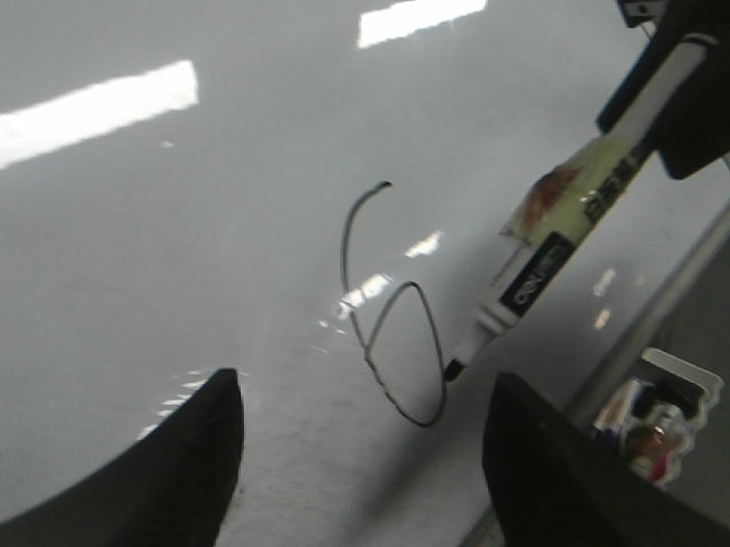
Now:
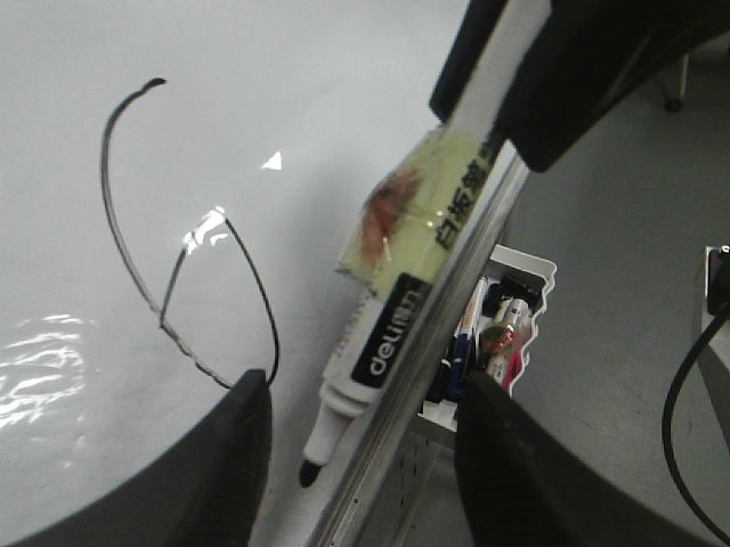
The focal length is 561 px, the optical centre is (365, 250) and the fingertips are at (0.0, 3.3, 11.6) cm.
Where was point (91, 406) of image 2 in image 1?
[316, 406]
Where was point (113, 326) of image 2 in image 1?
[336, 353]
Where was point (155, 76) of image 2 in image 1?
[384, 180]
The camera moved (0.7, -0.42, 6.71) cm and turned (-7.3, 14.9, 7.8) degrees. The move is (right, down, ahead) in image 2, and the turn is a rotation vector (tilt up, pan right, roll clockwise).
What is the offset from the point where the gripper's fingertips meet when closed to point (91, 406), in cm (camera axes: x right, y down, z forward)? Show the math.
Match in image 1: (316, 406)
Lens distortion: small
Corrected for the turn = (316, 406) rotated by (7.3, -14.9, -7.8) degrees = (184, 353)
Disparity in x = 184 - 91 = 93 px
Pixels from centre = 184 - 365 = -181 px
Depth = (focal length * move right - pixels from centre * move ahead) / disparity = (561 * 0.7 - (-181) * 6.71) / 93 = (392.7 - (-1214.51)) / 93 = 1607.21 / 93 = 17.3 cm
Right of the camera = (x - centre x) * depth / focal length = (91 - 365) * 17.3 / 561 = -8.4 cm
Down from the camera = (y - centre y) * depth / focal length = (406 - 250) * 17.3 / 561 = 4.8 cm
From the fingertips = (right, down, depth) - fingertips = (-8.4, 4.8, 17.3) - (0.0, 3.3, 11.6) = (-8.4, 1.5, 5.7) cm
Would closing now pinch that exact spot? no
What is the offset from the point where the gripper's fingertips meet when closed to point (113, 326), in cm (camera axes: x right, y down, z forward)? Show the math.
Match in image 1: (336, 353)
Lens distortion: small
Corrected for the turn = (336, 353) rotated by (7.3, -14.9, -7.8) degrees = (196, 296)
Disparity in x = 196 - 113 = 83 px
Pixels from centre = 196 - 365 = -169 px
Depth = (focal length * move right - pixels from centre * move ahead) / disparity = (561 * 0.7 - (-169) * 6.71) / 83 = (392.7 - (-1133.99)) / 83 = 1526.69 / 83 = 18.4 cm
Right of the camera = (x - centre x) * depth / focal length = (113 - 365) * 18.4 / 561 = -8.3 cm
Down from the camera = (y - centre y) * depth / focal length = (326 - 250) * 18.4 / 561 = 2.5 cm
From the fingertips = (right, down, depth) - fingertips = (-8.3, 2.5, 18.4) - (0.0, 3.3, 11.6) = (-8.3, -0.8, 6.8) cm
Would closing now pinch that exact spot? no
